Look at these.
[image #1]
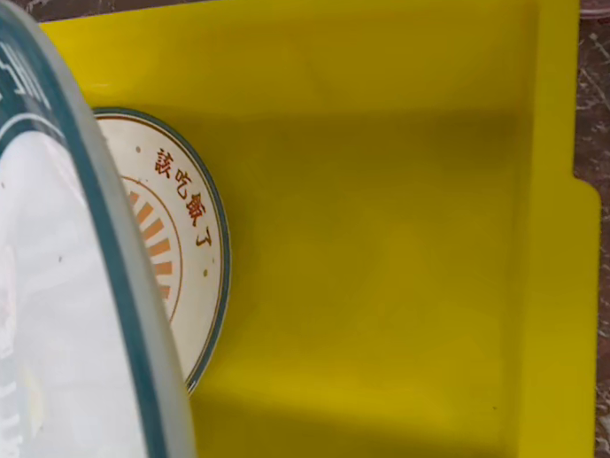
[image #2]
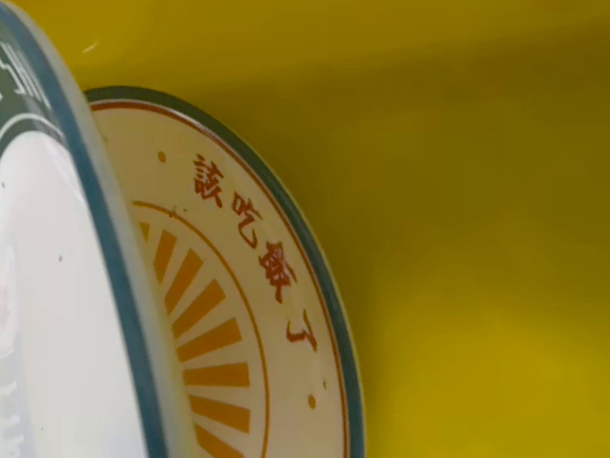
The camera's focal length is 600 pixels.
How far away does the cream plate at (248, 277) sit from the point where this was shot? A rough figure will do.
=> From the viewpoint of this photo, the cream plate at (248, 277) is 7 inches away.
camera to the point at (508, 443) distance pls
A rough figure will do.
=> Relative to the camera, the point at (508, 443) sits at a depth of 6 inches.
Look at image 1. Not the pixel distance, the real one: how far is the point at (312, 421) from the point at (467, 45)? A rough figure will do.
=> The distance separating the point at (312, 421) and the point at (467, 45) is roughly 7 inches.
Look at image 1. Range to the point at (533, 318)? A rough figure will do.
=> The range from the camera to the point at (533, 318) is 8 inches.
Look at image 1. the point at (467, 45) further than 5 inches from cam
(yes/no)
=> Yes.
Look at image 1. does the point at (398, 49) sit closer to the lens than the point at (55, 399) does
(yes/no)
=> No.
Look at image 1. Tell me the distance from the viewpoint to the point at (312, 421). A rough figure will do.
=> The camera sees the point at (312, 421) at a depth of 12 inches.
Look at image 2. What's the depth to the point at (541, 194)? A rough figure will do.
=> The point at (541, 194) lies at roughly 6 inches from the camera.
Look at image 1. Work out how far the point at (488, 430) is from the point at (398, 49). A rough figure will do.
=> The point at (488, 430) and the point at (398, 49) are 7 inches apart.
